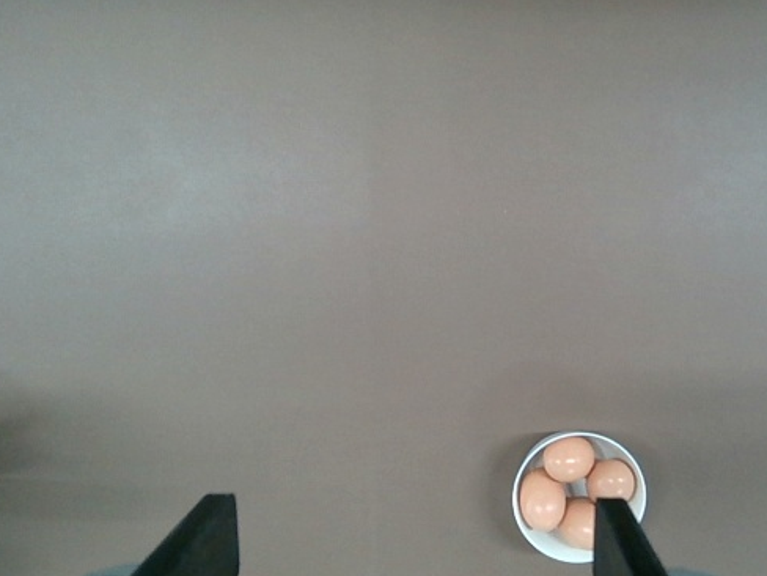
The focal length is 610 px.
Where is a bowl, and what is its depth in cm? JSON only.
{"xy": [549, 545], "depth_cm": 53.7}
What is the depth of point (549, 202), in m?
0.56
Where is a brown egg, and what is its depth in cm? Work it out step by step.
Location: (568, 458)
Opposite edges: (544, 467), (593, 451)
Size in the image = √((593 − 544)² + (467 − 451)²) = 52 px
Real size ≈ 4.6 cm
Distance from the camera = focal length × real size ÷ size in the image = 610 × 4.6 ÷ 52 = 54.0 cm
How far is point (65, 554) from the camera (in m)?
0.58
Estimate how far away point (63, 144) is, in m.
0.56
